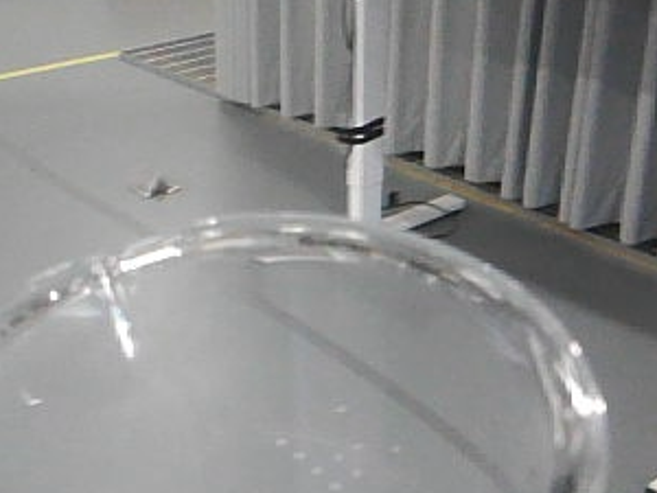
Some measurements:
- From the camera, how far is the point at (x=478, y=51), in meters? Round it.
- 2.72 m
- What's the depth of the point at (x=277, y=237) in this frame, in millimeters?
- 133 mm
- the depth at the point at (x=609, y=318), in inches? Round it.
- 89 in
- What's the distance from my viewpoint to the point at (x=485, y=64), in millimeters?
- 2716 mm
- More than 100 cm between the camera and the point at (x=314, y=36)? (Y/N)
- Y
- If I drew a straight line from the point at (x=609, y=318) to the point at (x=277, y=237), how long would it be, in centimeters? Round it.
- 221 cm
